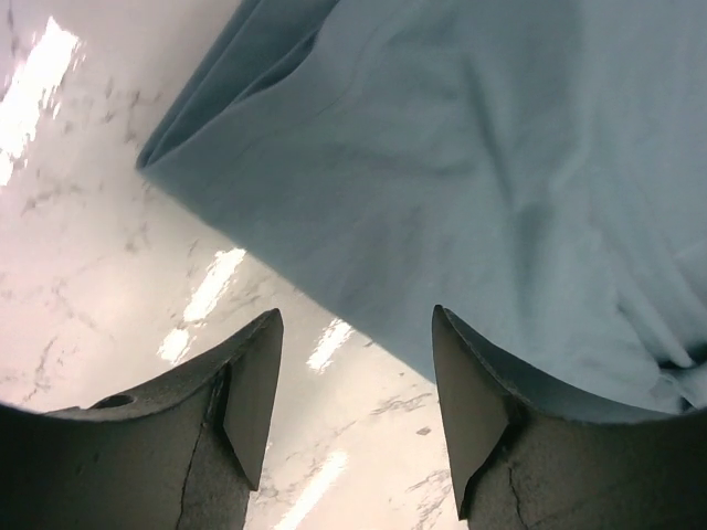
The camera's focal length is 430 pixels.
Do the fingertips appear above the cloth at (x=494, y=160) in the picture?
no

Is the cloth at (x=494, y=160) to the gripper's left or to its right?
right

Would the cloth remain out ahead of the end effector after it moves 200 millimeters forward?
no

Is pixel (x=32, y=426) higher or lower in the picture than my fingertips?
lower

